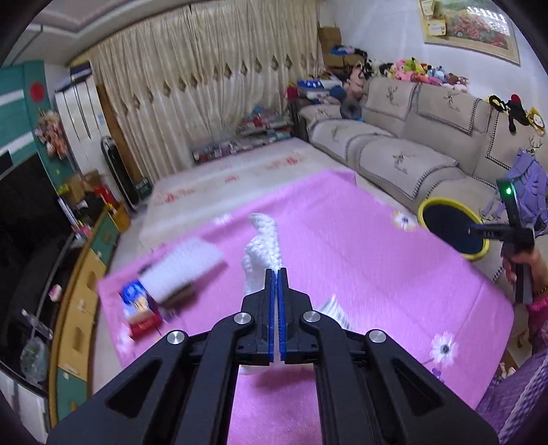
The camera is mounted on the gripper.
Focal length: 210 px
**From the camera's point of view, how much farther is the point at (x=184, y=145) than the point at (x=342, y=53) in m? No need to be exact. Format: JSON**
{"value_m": 0.7}

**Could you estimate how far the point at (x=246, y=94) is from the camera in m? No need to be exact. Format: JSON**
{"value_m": 2.3}

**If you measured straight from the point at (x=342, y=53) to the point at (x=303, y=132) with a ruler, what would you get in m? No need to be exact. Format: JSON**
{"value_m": 1.2}

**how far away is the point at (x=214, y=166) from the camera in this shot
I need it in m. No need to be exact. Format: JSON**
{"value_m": 2.1}

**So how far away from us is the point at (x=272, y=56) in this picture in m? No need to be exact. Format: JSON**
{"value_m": 2.0}

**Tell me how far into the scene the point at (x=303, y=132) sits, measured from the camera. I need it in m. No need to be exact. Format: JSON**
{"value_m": 2.2}

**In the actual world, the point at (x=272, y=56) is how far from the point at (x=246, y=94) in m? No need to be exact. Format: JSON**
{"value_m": 0.6}

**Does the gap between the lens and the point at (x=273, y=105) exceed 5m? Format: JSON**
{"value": false}

